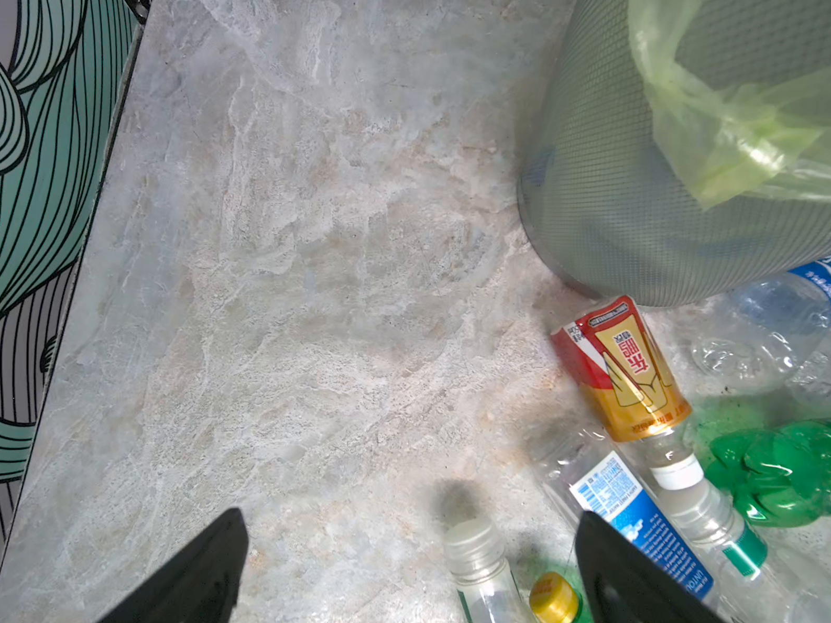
If this image were projected onto a see-through screen, is the blue-capped bottle seen at (768, 321) on the right or left for viewers on the projector's side?
1. right
2. left
=> 1
Judged from the camera's view, is the sentence 'the green bottle seen at (800, 472) is not on the gripper's right' true or false?
1. false
2. true
=> 1
If the camera pans left, will the green bottle seen at (800, 472) drift toward the middle of the frame?
1. no
2. yes
=> 1
